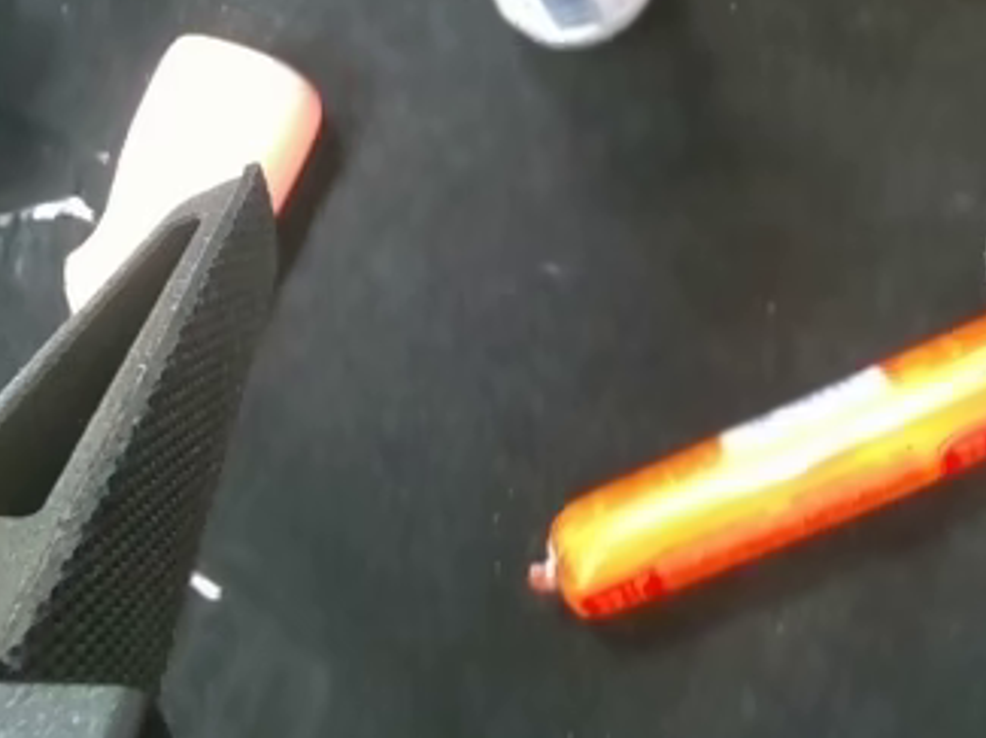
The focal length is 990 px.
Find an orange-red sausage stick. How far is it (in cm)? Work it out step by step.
Pixel: (932, 411)
Opposite edges: (751, 422), (802, 536)
Size in the image = √((802 - 751)² + (536 - 422)²) = 125 px
Real size ≈ 2.8 cm
Distance from the camera = focal length · real size / size in the image = 990 · 2.8 / 125 = 22.2 cm
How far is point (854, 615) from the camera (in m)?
0.24
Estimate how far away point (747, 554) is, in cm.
23.2
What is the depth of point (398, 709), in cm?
26.0
